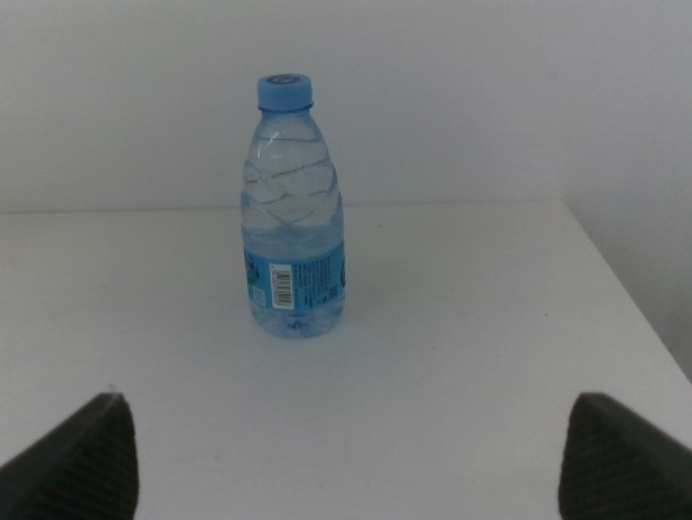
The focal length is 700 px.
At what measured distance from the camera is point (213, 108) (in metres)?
0.62

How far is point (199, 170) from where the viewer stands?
648mm

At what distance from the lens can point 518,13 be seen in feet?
1.92

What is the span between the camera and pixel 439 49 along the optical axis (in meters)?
0.60

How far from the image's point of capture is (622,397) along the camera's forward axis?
1.377 feet

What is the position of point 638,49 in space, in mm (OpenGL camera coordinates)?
(244, 177, -604)

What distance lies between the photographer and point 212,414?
0.40 metres

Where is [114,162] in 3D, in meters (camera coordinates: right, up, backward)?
(-0.213, 0.090, -0.640)

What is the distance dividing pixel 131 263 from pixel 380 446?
0.28 m

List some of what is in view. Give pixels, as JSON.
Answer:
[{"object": "water bottle", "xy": [294, 207]}]

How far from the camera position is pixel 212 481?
0.36 metres

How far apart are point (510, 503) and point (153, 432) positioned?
19.2 cm

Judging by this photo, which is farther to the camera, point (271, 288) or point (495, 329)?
point (495, 329)

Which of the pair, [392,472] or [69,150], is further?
[69,150]

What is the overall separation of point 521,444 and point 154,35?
0.43 meters

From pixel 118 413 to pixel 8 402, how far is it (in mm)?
349

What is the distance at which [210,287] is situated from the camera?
528 millimetres

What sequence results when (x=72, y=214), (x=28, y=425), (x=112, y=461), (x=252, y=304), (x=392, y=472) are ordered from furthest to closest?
(x=72, y=214) > (x=252, y=304) > (x=28, y=425) > (x=392, y=472) > (x=112, y=461)
